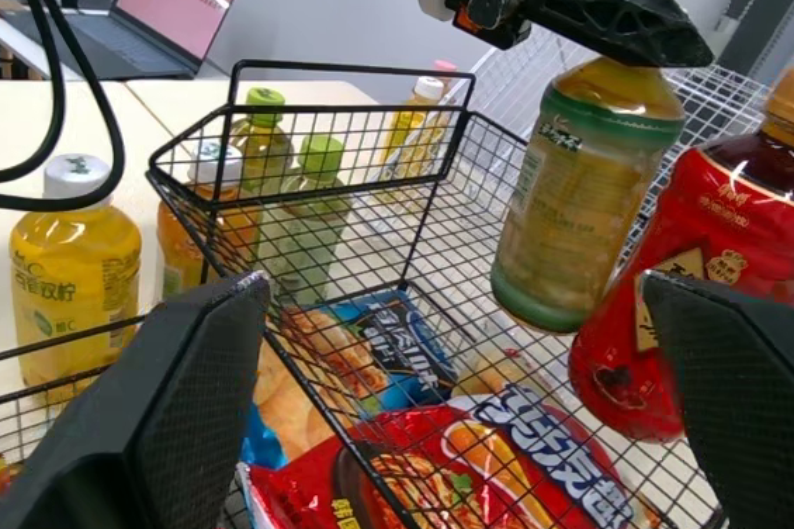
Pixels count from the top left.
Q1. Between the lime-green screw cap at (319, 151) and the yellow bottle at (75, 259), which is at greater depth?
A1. the lime-green screw cap

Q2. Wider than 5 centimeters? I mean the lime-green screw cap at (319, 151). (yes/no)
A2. no

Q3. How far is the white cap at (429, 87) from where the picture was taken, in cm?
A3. around 60.5 centimeters

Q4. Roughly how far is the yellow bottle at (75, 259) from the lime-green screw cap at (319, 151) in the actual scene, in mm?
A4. around 170 millimeters

